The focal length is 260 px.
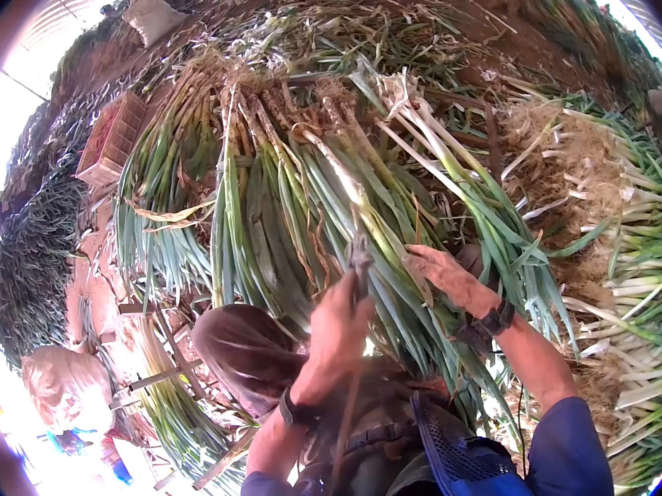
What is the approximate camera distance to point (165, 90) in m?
1.251

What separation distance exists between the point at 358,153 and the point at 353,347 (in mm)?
473

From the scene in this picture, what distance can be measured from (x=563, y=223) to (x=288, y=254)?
983 millimetres

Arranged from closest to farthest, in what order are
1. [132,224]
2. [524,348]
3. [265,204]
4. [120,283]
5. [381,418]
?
[524,348] → [381,418] → [265,204] → [132,224] → [120,283]

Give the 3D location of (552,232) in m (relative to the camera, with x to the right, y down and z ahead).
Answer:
(0.844, -0.063, 0.700)

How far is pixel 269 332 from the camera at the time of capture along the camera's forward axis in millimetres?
541

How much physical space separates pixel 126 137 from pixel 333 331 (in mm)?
1773

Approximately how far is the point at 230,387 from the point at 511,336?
49.0cm

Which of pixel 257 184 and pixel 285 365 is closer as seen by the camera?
pixel 285 365

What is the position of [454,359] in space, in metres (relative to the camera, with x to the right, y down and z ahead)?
(0.235, 0.213, 0.412)

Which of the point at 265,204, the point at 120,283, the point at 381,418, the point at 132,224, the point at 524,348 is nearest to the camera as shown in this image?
the point at 524,348

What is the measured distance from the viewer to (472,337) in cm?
34.7

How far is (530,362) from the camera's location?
0.259 meters

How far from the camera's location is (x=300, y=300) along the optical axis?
1.868 feet

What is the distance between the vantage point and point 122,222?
0.694 metres

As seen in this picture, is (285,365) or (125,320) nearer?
(285,365)

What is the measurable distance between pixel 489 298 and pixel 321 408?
11.58 inches

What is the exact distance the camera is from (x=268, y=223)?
591mm

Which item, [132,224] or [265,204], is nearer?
[265,204]

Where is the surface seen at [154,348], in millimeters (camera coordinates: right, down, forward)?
(-668, 369, 726)

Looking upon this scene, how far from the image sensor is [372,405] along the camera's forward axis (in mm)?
425

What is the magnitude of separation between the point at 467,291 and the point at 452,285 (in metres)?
0.025

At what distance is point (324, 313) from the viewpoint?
0.327 m
